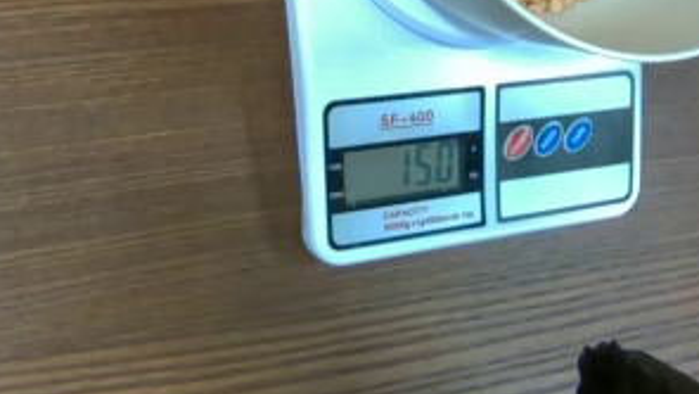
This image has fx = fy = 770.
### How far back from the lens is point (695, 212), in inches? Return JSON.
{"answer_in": 15}

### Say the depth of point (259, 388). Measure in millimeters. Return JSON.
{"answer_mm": 296}

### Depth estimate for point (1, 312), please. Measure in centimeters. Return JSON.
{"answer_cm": 25}

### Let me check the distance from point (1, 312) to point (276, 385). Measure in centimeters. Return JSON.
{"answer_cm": 11}

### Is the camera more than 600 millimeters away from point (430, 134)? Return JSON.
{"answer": false}

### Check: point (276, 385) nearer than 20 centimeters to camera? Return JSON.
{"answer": false}

